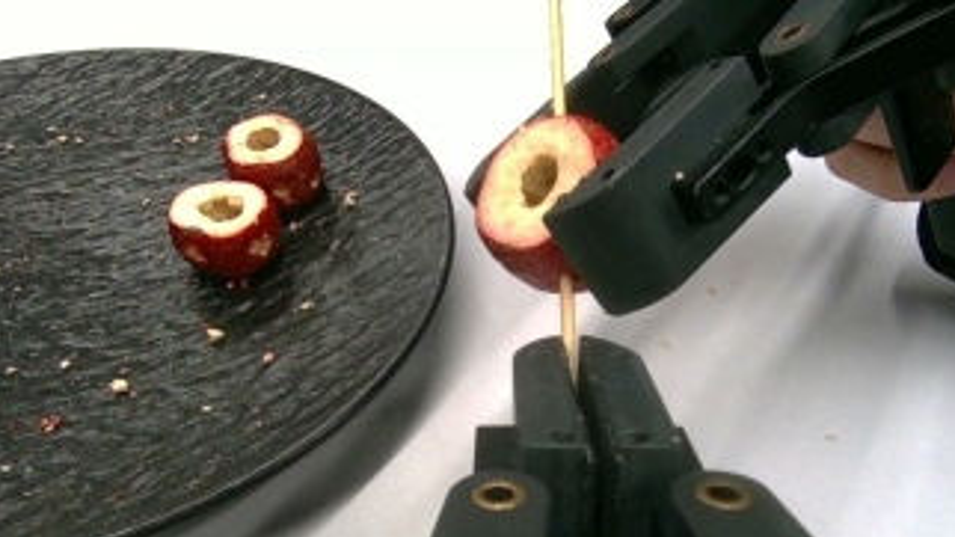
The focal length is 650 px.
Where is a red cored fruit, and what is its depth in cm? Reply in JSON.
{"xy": [559, 146], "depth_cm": 9.9}
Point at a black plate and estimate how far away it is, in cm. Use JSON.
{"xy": [78, 307], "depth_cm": 17.7}
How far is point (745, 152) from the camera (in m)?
0.104
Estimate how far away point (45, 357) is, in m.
0.164
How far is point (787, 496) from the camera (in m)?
0.168
